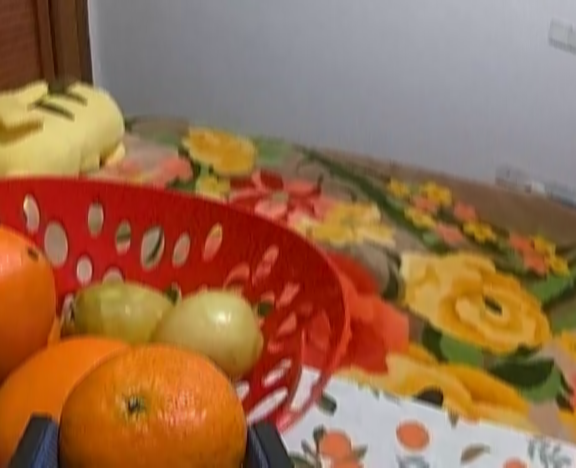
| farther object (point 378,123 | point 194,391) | point 378,123 |
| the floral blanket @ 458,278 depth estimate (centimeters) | 96.1 |
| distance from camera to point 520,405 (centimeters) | 68.7 |
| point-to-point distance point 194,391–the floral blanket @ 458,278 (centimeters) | 92.5 |
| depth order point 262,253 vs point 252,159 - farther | point 252,159 |
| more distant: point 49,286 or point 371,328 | point 371,328 |
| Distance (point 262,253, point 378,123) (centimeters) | 184.0 |
